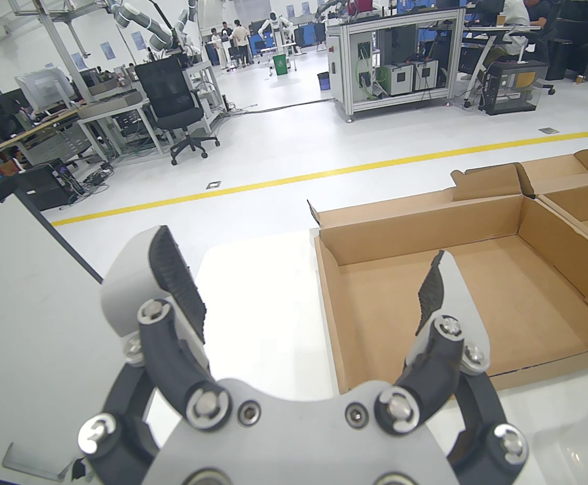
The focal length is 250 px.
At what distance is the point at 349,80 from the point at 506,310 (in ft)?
9.839

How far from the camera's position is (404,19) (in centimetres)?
235.4

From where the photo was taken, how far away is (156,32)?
274.7 centimetres

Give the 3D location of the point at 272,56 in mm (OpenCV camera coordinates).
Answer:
(-519, -4395, 5778)

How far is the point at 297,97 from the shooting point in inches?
158.13

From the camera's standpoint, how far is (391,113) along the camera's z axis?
2.782 metres

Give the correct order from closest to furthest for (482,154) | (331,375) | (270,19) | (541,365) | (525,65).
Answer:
(541,365), (331,375), (482,154), (525,65), (270,19)

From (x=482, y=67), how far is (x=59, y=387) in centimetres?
382.6

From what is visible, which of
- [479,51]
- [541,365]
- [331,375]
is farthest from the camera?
[479,51]

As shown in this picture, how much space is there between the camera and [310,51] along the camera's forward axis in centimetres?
579.4

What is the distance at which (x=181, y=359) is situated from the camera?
0.243ft

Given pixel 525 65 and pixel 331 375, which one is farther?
pixel 525 65

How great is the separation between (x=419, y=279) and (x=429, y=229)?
0.081 meters

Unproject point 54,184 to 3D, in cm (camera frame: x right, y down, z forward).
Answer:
(-248.0, -59.5, 254.7)

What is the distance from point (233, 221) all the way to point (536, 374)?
1767mm

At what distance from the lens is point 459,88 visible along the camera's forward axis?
2.854 metres

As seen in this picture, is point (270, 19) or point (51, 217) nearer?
point (51, 217)

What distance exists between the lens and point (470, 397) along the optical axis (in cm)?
7.1

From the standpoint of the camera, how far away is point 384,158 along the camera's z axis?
6.846 ft

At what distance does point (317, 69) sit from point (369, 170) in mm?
4205

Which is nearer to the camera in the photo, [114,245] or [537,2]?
[114,245]

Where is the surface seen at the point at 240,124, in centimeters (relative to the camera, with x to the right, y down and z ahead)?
(-76.9, -168.9, 357.1)

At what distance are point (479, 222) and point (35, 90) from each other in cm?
452.5
